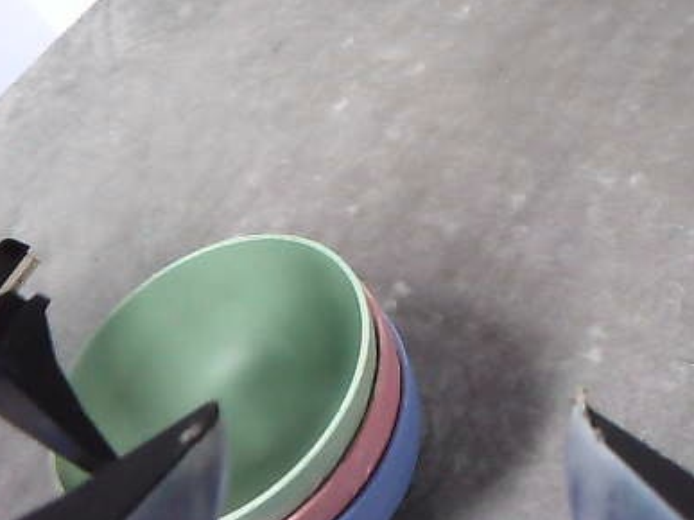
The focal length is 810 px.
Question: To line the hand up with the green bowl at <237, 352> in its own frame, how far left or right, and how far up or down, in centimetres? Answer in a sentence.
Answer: The alignment correction needed for the green bowl at <237, 352> in gripper coordinates is 8 cm to the left and 12 cm down.

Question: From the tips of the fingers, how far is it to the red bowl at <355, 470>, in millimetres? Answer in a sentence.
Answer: The gap between the jaw tips and the red bowl at <355, 470> is about 197 mm.

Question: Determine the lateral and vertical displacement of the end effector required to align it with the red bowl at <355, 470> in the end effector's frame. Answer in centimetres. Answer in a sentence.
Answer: The sideways and vertical offset from the gripper's axis to the red bowl at <355, 470> is 2 cm to the left and 12 cm down.

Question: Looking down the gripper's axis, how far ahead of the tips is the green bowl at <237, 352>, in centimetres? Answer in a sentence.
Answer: Depth-wise, along the approach, the green bowl at <237, 352> lies in front of the fingers by 26 cm.

